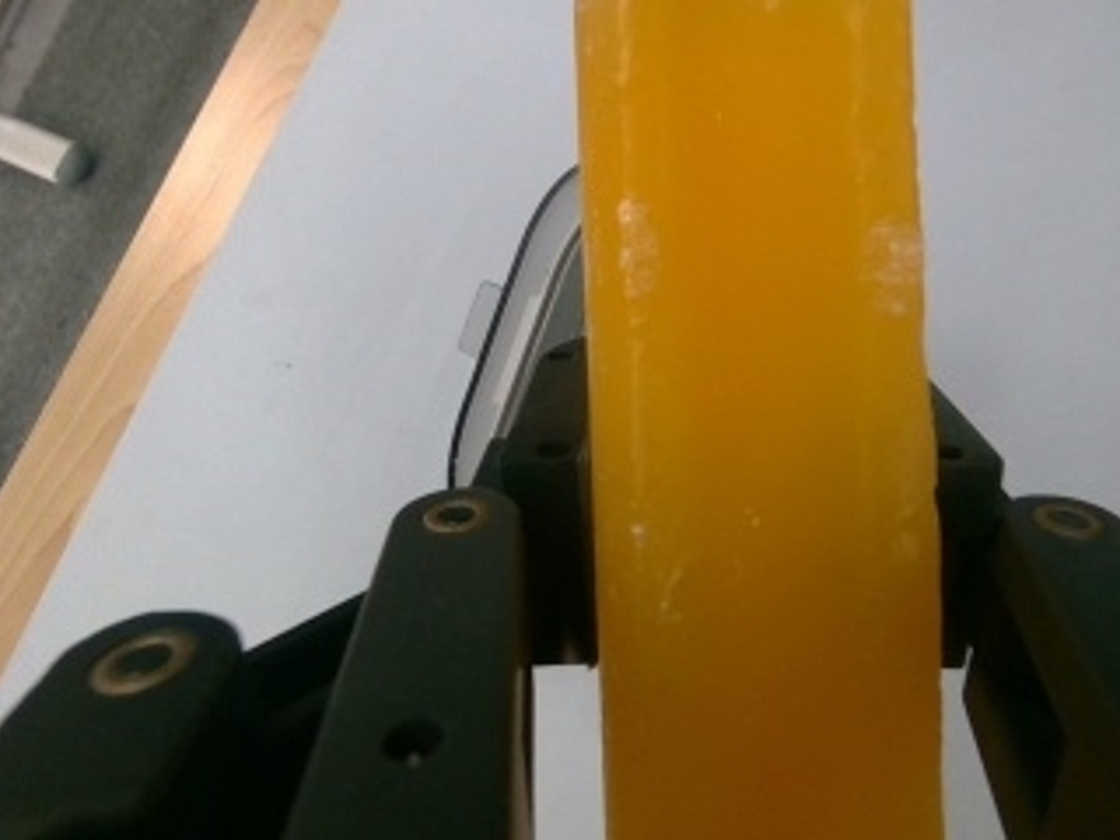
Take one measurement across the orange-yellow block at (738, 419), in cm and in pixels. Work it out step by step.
Real span ≈ 3.5 cm
Edges: (591, 425), (930, 413)
Span in pixels = √((930 - 591)² + (425 - 413)²) = 339 px
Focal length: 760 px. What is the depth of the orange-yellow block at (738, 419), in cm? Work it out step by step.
Distance from the camera = focal length × real span / span in pixels = 760 × 3.5 / 339 = 7.8 cm
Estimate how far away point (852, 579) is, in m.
0.07
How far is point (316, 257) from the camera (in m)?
0.29
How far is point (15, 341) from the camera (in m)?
1.23
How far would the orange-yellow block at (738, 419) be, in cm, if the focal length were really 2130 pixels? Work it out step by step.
Distance from the camera = focal length × real span / span in pixels = 2130 × 3.5 / 339 = 22.0 cm
